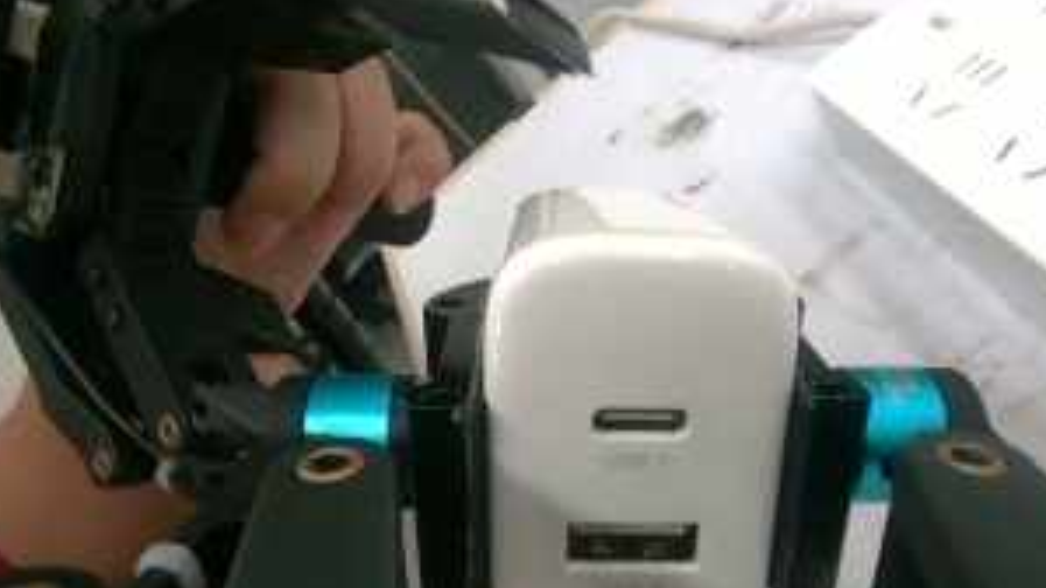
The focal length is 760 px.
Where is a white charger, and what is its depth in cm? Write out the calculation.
Pixel: (641, 320)
Edges: (491, 442), (781, 442)
Apparent size = 781 - 491 = 290 px
True size ~ 3.1 cm
Depth = focal length * true size / apparent size = 760 * 3.1 / 290 = 8.1 cm
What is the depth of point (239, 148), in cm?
16.7
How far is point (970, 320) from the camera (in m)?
0.194
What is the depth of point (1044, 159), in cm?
17.3
